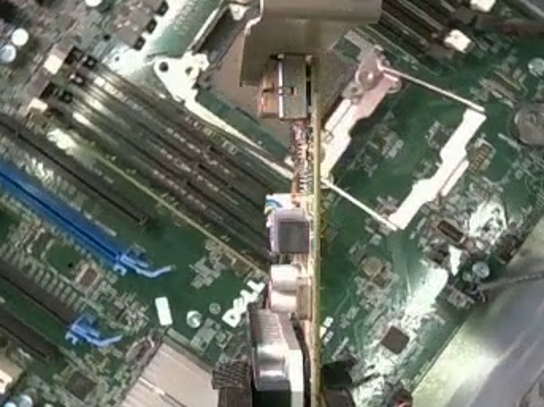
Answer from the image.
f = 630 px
est. distance the spot at pixel (75, 111) to the spot at pixel (19, 197) (m): 0.050
the spot at pixel (84, 246) depth from viewpoint (m): 0.302
range to the spot at pixel (137, 346) (m): 0.304
camera depth of the spot at pixel (240, 133) (m): 0.301
lens-to-spot at pixel (19, 197) distance (m): 0.298
the spot at pixel (75, 162) distance from the spot at pixel (84, 246) (m): 0.041
distance camera to the spot at pixel (75, 111) (m): 0.296
line length the spot at pixel (240, 133) to the spot at pixel (137, 346) (m): 0.115
